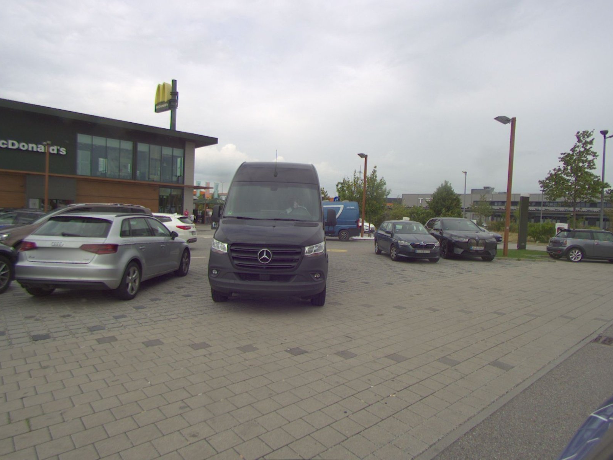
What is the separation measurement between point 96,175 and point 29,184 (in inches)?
217

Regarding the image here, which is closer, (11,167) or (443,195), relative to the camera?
(11,167)

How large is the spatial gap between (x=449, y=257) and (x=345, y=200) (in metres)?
10.6

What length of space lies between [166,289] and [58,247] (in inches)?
79.8

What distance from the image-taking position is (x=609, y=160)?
19537mm

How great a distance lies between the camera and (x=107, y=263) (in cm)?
588

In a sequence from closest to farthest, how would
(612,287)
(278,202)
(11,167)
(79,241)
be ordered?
(79,241), (278,202), (612,287), (11,167)

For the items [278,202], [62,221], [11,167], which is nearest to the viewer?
[62,221]

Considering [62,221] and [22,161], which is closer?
[62,221]

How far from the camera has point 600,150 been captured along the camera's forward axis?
19727 millimetres

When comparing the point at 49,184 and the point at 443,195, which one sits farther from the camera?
the point at 443,195

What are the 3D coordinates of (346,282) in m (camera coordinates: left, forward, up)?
(-0.92, 8.83, -1.17)

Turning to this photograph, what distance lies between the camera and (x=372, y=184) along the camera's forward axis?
28757 mm

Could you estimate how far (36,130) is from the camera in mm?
31876

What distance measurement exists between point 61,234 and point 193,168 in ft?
123

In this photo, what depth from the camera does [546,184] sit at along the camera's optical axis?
2055 cm

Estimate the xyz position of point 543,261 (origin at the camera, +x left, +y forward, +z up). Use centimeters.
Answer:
(-945, 1545, -120)

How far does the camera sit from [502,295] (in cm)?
808

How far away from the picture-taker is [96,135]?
35107 millimetres

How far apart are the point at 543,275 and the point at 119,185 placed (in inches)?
1422

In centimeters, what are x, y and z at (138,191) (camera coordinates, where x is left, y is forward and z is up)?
(1693, 3785, 371)

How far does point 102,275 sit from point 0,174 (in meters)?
33.3

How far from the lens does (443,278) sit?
998 cm
